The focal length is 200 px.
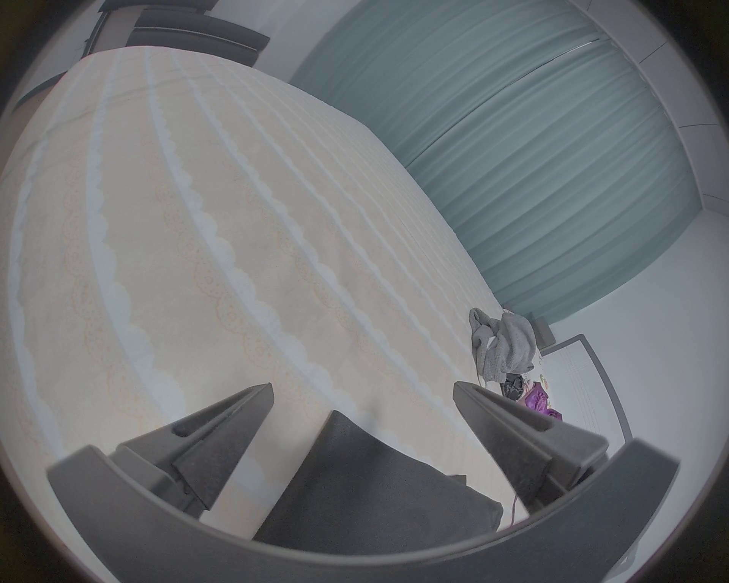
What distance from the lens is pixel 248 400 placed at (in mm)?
71

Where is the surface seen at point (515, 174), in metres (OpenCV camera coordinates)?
(1.018, -0.787, 0.997)

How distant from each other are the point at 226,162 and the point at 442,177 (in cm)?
146.0

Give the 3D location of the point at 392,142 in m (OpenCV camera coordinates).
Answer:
(0.218, -1.130, 1.269)

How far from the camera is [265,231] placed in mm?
158

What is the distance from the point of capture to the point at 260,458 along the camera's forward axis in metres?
0.08

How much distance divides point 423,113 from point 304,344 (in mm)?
1688

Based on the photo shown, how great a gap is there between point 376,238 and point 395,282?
2.96 inches

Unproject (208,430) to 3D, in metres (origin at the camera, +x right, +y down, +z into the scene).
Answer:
(-0.051, 0.045, 0.045)

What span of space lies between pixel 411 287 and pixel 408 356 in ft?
0.40

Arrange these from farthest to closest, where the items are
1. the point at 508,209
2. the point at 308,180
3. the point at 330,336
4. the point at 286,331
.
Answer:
the point at 508,209
the point at 308,180
the point at 330,336
the point at 286,331

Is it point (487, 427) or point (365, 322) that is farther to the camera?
point (365, 322)

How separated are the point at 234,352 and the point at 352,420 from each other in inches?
3.77

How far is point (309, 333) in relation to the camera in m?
0.14

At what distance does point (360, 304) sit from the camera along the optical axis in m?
0.20

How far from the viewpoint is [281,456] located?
90 mm

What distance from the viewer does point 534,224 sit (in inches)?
41.59

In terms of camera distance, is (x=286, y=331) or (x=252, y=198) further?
(x=252, y=198)

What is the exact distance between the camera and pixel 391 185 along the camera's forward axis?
0.54 m

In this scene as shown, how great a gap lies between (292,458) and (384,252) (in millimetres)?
266

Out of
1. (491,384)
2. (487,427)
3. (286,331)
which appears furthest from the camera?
(491,384)

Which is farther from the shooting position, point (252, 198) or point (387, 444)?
point (252, 198)

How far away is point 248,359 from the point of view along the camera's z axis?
0.11m
